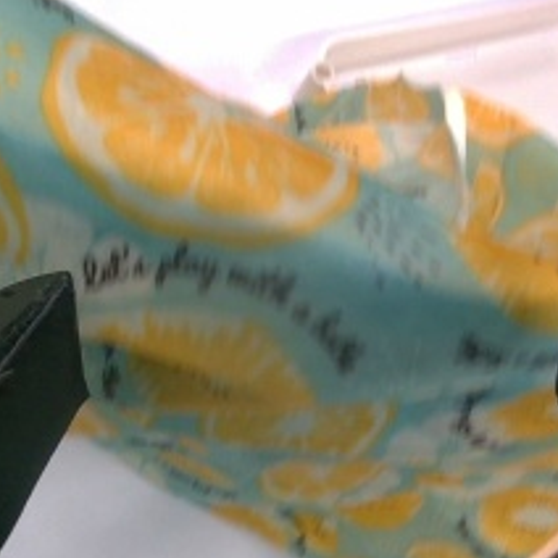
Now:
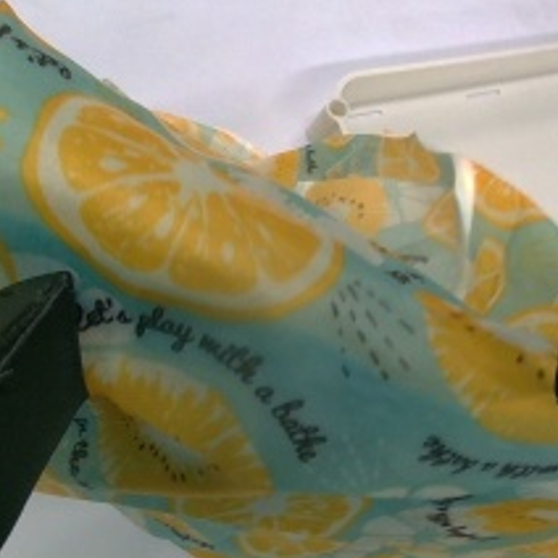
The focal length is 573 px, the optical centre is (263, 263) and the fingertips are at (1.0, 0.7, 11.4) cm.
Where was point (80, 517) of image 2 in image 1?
[99, 481]
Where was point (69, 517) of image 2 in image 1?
[88, 483]
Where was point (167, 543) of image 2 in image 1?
[188, 501]
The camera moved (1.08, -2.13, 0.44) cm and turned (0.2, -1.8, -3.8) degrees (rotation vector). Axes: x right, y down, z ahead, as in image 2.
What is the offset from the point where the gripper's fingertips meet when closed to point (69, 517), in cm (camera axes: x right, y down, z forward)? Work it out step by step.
Same point in image 1: (88, 483)
Lens distortion: small
With the camera's turn undone = (88, 483) rotated by (-0.2, 1.8, 3.8) degrees = (93, 472)
Disparity in y = 472 - 517 = -45 px
Pixels from centre = 472 - 263 = 209 px
Depth = (focal length * move down - pixels from centre * move ahead) / disparity = (573 * (-2.13) - 209 * 0.44) / (-45) = (-1220.49 - 91.96) / (-45) = -1312.45 / (-45) = 29.2 cm
Right of the camera = (x - centre x) * depth / focal length = (69 - 263) * 29.2 / 573 = -9.9 cm
Down from the camera = (y - centre y) * depth / focal length = (517 - 263) * 29.2 / 573 = 12.9 cm
From the fingertips = (right, down, depth) - fingertips = (-9.9, 12.9, 29.2) - (1.0, 0.7, 11.4) = (-10.9, 12.2, 17.8) cm
Is that point where the fingertips would close? no
